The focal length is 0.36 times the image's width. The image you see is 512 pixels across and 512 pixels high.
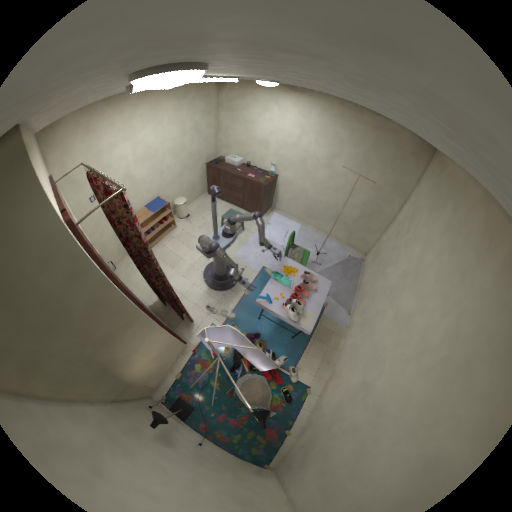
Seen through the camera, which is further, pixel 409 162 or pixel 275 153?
pixel 275 153

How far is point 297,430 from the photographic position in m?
1.502

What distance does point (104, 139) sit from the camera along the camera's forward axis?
4.639ft

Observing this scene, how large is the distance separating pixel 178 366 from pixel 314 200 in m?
3.434

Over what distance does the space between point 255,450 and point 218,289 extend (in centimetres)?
226.5

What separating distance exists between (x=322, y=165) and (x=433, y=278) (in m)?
2.370

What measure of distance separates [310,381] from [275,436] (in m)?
0.859

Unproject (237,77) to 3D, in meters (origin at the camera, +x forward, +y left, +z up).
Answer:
(1.252, 0.189, 1.821)

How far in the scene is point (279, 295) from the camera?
6.353 ft

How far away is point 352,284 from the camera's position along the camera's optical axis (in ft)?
9.444

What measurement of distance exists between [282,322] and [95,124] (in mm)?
3551

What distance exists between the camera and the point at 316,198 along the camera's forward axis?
316.3cm

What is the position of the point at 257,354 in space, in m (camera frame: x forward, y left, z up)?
(1.075, -0.010, -0.634)

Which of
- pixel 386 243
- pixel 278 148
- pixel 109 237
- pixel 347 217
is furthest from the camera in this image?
pixel 347 217

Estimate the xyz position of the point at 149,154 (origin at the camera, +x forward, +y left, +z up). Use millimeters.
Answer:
(2187, 1616, 1540)

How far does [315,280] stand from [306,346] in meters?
0.942

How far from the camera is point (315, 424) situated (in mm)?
1399

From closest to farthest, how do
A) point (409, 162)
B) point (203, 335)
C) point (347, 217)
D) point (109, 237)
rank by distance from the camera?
point (203, 335) → point (409, 162) → point (109, 237) → point (347, 217)

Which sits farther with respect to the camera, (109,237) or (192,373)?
(109,237)

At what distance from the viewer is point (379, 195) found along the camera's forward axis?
242.8 centimetres

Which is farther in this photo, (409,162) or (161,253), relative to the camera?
(161,253)

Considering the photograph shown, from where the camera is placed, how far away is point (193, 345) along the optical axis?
2075mm

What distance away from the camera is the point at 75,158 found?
46.96 inches
